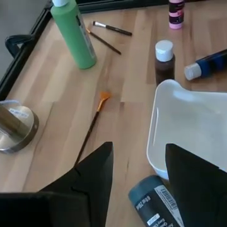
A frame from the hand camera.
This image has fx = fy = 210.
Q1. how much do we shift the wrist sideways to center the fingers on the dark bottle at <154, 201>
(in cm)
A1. Right by 2.9 centimetres.

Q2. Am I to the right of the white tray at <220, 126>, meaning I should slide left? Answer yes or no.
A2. No.

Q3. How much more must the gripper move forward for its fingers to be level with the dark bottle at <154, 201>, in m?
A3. 0.096 metres.

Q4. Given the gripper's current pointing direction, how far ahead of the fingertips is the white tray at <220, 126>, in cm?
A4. 19.8 centimetres.

